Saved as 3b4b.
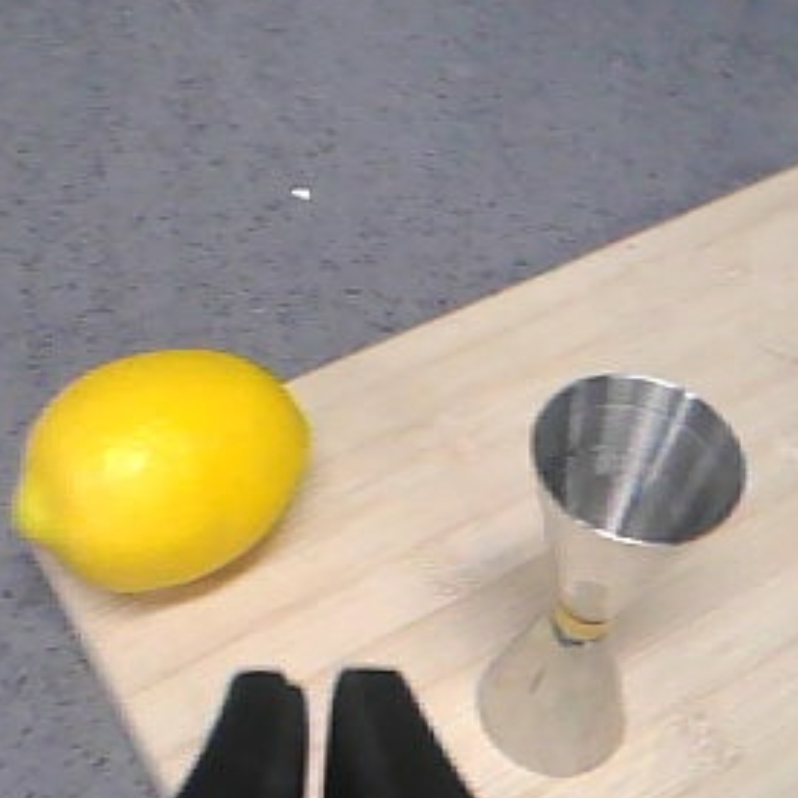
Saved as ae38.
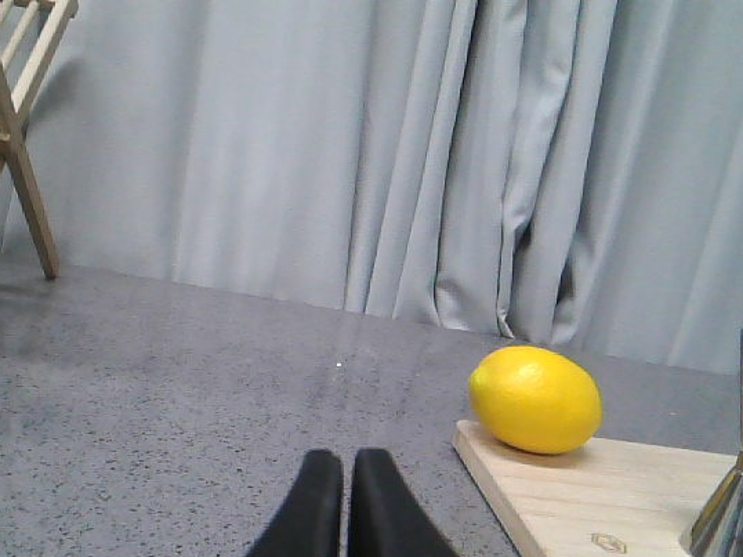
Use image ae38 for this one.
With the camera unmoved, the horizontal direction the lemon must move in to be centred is left.
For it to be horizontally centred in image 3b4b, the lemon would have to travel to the right.
